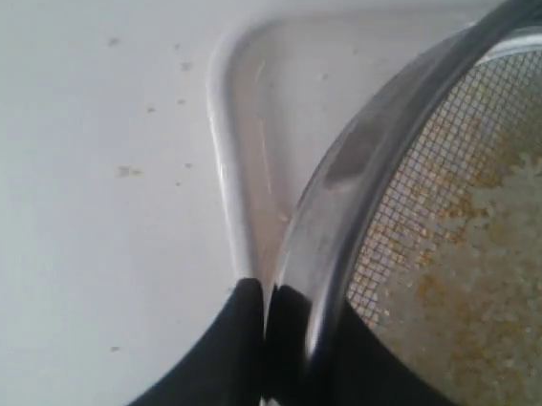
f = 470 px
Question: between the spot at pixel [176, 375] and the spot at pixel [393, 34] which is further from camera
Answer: spot at pixel [393, 34]

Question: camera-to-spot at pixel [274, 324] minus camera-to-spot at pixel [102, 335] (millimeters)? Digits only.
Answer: -81

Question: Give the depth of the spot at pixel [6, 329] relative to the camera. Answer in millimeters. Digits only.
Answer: 178

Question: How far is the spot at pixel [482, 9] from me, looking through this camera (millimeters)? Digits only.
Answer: 190

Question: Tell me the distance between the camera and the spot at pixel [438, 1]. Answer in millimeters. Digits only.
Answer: 186

